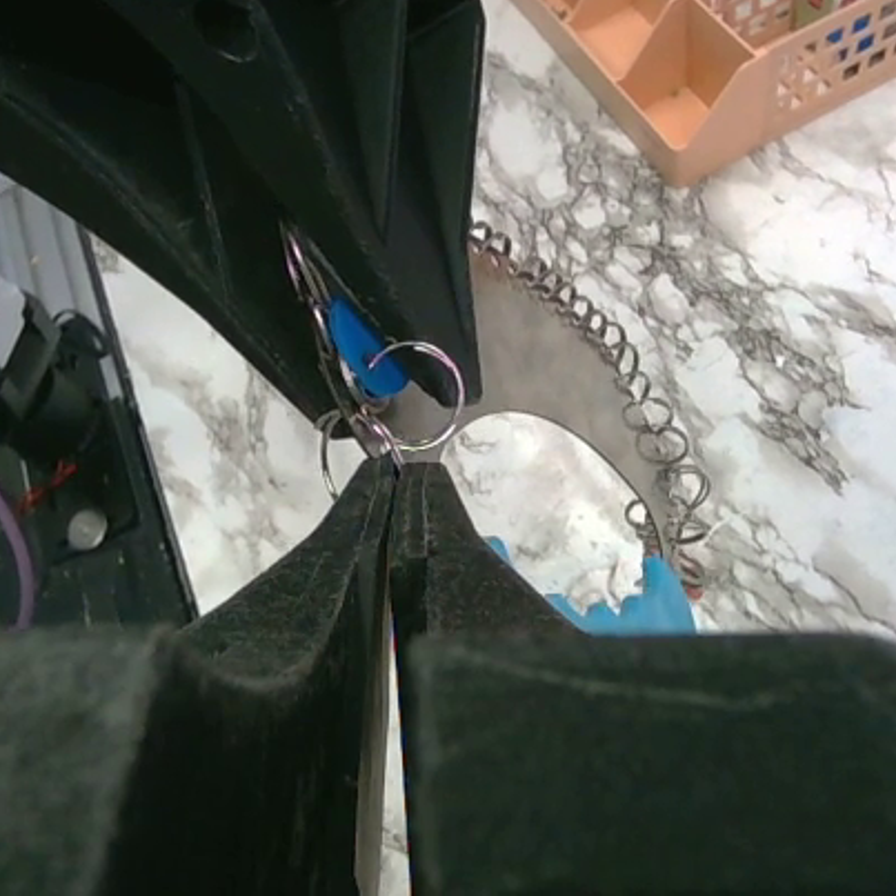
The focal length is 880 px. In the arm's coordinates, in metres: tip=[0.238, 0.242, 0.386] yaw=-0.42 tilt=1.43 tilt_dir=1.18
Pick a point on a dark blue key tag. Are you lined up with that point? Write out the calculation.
Dark blue key tag: at (356, 341)
Where the gripper would land, going straight down: (586, 759)
Gap right in the image ≈ -0.005 m
Gap up in the image ≈ 0.022 m
Image right, in the arm's axes = (cos(yaw), sin(yaw)) = (cos(-0.42), sin(-0.42)) = (0.913, -0.408)
Image up, in the arm's axes = (-sin(yaw), cos(yaw)) = (0.408, 0.913)
Move = gap right × image right + gap up × image up = -0.005 × (0.913, -0.408) + 0.022 × (0.408, 0.913) = (0.004, 0.022) m
Target = tip + move = (0.238, 0.242) + (0.004, 0.022) = (0.242, 0.264) m
Length of the move = √(0.004² + 0.022²) = 0.022 m
Lined up (within 0.02 m)? 0.022 ≥ 0.02, so no
